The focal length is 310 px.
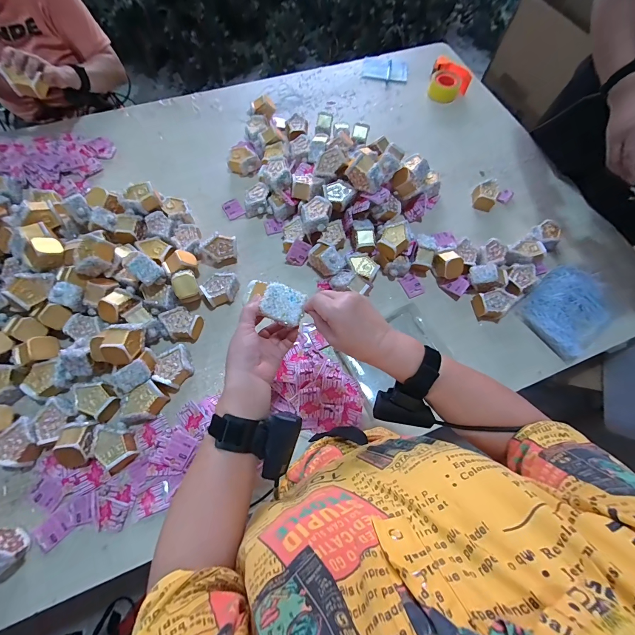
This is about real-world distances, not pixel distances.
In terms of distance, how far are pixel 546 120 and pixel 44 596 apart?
1588mm

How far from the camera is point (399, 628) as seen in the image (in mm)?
169

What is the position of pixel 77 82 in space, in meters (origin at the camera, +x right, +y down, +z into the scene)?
(-0.658, -0.645, 0.847)

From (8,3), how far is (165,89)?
1363 mm

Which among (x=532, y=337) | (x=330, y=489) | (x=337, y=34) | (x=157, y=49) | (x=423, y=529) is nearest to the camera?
(x=423, y=529)

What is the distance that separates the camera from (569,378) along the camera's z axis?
990 millimetres

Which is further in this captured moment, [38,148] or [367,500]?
[38,148]

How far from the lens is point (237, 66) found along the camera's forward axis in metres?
2.063

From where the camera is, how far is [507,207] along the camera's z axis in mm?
886

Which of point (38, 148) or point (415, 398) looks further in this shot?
point (38, 148)

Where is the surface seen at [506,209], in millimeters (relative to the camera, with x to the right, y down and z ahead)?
(542, -309, 885)

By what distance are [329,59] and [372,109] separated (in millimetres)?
1612

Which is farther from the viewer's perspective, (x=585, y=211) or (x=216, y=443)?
(x=585, y=211)

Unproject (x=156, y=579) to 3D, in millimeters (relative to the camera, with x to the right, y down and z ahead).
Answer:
(-149, 242, 285)

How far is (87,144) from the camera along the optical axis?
2.853 ft

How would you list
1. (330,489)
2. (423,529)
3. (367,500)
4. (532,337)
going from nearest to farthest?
1. (423,529)
2. (367,500)
3. (330,489)
4. (532,337)

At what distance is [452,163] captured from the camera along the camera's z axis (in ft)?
3.067

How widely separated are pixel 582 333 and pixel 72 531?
3.720ft

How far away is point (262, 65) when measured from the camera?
2063 millimetres

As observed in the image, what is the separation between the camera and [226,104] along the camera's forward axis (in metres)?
0.958

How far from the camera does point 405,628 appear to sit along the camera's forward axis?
0.549 ft

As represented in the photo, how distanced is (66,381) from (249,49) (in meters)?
2.428

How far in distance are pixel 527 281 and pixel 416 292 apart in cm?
26.3
